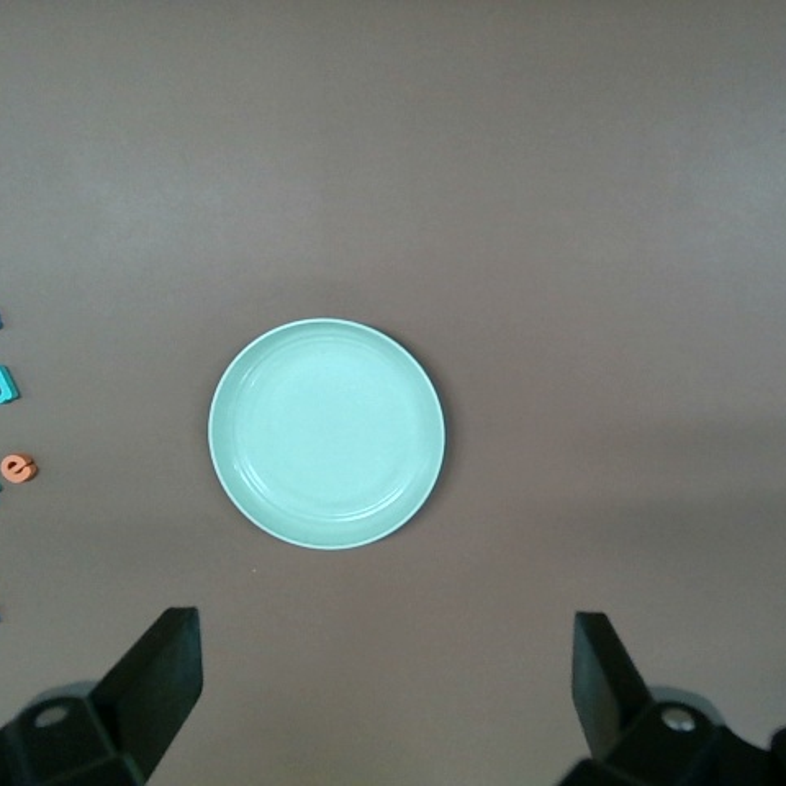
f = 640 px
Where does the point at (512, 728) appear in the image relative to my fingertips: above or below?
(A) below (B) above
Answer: A
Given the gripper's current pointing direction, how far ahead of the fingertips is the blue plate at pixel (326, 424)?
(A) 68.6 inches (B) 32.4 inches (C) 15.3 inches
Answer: C
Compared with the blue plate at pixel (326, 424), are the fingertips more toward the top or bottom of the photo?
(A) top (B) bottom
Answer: B
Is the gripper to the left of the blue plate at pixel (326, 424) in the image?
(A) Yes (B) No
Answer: B
